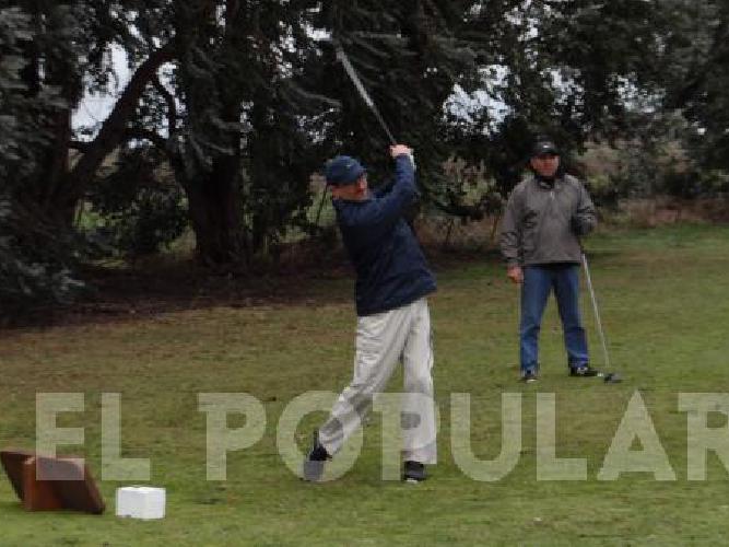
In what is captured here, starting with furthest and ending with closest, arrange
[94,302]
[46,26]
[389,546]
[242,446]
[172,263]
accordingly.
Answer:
[172,263], [94,302], [46,26], [242,446], [389,546]

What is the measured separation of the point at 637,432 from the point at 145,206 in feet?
66.3

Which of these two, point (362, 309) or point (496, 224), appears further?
point (496, 224)

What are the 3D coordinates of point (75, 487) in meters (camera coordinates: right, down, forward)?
(-1.48, 1.10, 9.52)

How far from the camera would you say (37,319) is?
23009 millimetres

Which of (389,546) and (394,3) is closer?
(389,546)

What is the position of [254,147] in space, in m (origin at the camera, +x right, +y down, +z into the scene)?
(-1.61, -1.84, 26.97)

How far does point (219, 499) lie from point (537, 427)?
325 centimetres

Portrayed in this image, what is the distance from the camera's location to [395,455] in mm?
11577

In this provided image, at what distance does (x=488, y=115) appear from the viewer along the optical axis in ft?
109

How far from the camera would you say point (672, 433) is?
12178mm

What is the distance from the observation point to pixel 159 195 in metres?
31.6

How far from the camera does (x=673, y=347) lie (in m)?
18.4

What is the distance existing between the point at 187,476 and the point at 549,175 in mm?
5597

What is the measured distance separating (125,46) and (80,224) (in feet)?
11.5

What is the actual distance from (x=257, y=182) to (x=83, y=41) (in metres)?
6.43

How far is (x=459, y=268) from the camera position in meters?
32.5

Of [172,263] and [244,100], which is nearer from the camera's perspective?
[244,100]

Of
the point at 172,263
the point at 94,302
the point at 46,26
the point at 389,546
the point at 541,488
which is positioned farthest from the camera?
the point at 172,263

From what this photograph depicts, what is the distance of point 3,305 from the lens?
21856 mm

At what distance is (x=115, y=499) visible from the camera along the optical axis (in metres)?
10.0

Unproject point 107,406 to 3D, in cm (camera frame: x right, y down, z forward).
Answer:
(-204, 106, 1470)

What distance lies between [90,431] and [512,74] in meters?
19.4
